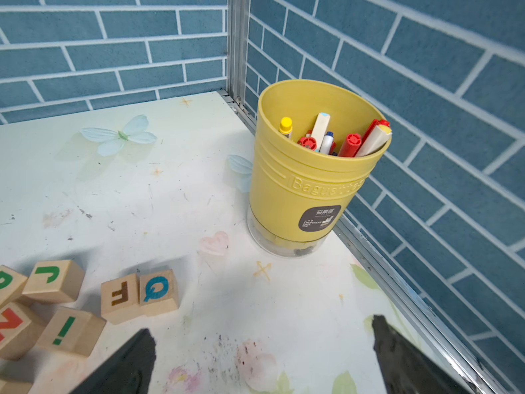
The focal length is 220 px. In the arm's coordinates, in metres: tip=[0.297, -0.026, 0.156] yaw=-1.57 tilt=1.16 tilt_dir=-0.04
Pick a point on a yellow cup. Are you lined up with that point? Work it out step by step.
Yellow cup: at (305, 185)
Going straight down, the gripper lands at: (245, 372)
Error right in the image ≈ 0.037 m
Error up in the image ≈ 0.108 m
Image right, in the arm's axes = (cos(yaw), sin(yaw)) = (cos(-1.57), sin(-1.57)) = (0.001, -1.000)
Image up, in the arm's axes = (-sin(yaw), cos(yaw)) = (1.000, 0.001)
Move = error right · image right + error up · image up = 0.037 · (0.001, -1.000) + 0.108 · (1.000, 0.001) = (0.108, -0.037) m
New position = tip + move = (0.297, -0.026) + (0.108, -0.037) = (0.405, -0.063) m
Distance to move = √(0.108² + (-0.037)²) = 0.114 m
Lined up (within 0.02 m)? 0.114 ≥ 0.02, so no
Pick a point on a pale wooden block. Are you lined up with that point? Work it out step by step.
Pale wooden block: at (72, 331)
Going straight down, the gripper lands at: (245, 372)
Error right in the image ≈ -0.145 m
Error up in the image ≈ 0.019 m
Image right, in the arm's axes = (cos(yaw), sin(yaw)) = (cos(-1.57), sin(-1.57)) = (0.001, -1.000)
Image up, in the arm's axes = (-sin(yaw), cos(yaw)) = (1.000, 0.001)
Move = error right · image right + error up · image up = -0.145 · (0.001, -1.000) + 0.019 · (1.000, 0.001) = (0.019, 0.145) m
New position = tip + move = (0.297, -0.026) + (0.019, 0.145) = (0.316, 0.119) m
Distance to move = √(0.019² + 0.145²) = 0.146 m
Lined up (within 0.02 m)? 0.146 ≥ 0.02, so no
